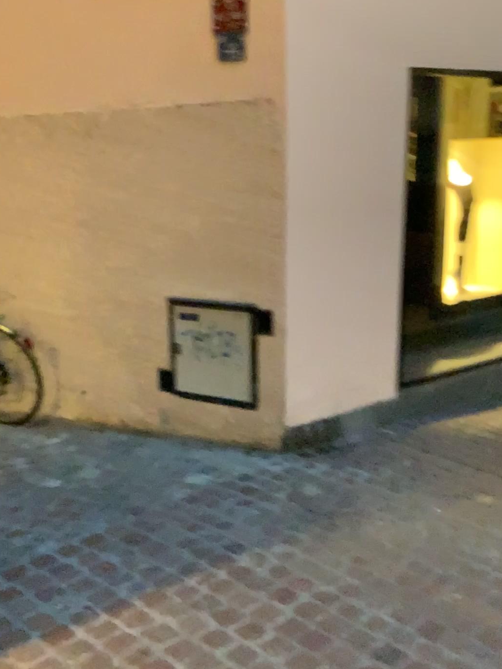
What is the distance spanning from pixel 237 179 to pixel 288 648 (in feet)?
7.30

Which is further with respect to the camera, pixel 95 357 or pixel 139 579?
pixel 95 357

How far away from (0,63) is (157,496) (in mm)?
2582

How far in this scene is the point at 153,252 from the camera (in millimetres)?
4065

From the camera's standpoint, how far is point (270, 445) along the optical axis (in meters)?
3.93

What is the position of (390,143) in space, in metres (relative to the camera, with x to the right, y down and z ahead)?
(0.69, -0.95, 3.96)

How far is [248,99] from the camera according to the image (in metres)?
3.63

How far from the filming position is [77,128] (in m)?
4.14

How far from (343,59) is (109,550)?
2.43 metres

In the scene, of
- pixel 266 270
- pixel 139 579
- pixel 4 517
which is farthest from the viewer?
pixel 266 270

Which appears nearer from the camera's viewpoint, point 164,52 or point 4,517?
point 4,517

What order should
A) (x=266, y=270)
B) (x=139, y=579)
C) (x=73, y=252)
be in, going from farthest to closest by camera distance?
(x=73, y=252) → (x=266, y=270) → (x=139, y=579)

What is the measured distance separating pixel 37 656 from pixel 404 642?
109 centimetres

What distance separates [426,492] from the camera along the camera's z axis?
3.47 m

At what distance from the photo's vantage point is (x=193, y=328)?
4034mm

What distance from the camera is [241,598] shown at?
2.56 m

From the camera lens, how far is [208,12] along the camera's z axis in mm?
3632

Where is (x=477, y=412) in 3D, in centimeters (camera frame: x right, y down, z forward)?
(130, 45, 452)

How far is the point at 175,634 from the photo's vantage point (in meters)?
2.34

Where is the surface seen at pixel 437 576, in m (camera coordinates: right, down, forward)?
(0.65, 0.85, 2.73)

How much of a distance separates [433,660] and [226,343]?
204 cm

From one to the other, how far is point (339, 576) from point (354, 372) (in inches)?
60.5

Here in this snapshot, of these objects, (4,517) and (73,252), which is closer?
(4,517)
